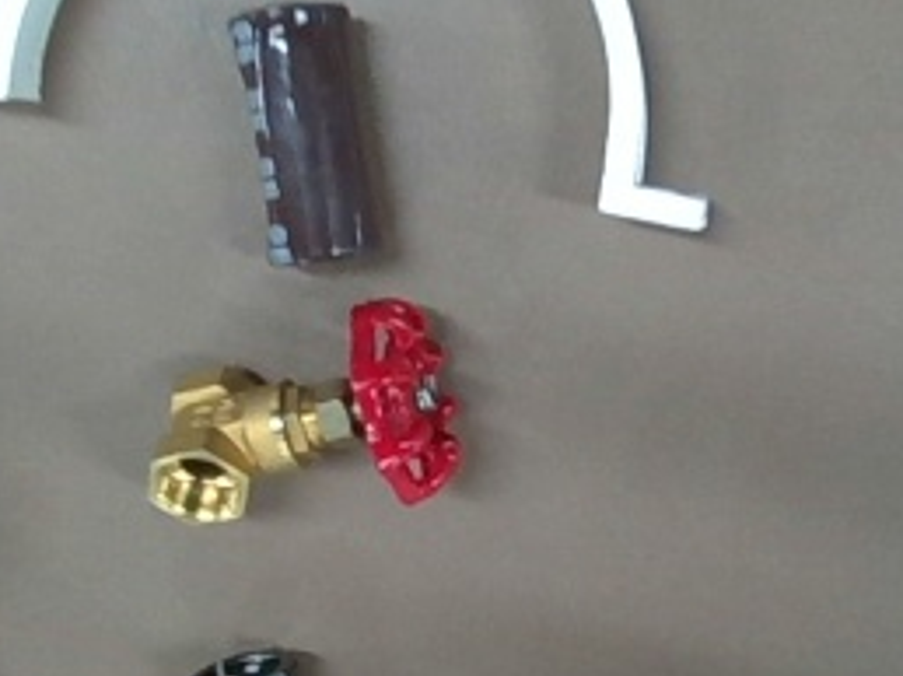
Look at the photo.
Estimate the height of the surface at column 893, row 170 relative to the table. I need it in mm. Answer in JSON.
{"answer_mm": 0}

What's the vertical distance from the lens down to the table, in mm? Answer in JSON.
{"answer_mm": 358}

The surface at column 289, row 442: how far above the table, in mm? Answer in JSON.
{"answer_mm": 30}

